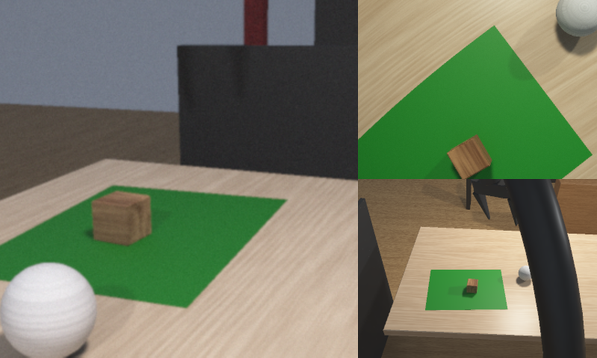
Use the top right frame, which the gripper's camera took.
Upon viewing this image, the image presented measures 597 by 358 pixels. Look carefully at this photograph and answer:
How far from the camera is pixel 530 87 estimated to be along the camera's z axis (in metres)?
0.40

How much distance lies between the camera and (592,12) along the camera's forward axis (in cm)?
34.1

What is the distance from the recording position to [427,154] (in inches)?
16.31

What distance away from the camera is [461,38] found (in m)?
0.41

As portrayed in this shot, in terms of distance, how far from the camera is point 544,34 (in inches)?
15.75

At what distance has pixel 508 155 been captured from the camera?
402 mm

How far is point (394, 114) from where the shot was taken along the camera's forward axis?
0.42 meters
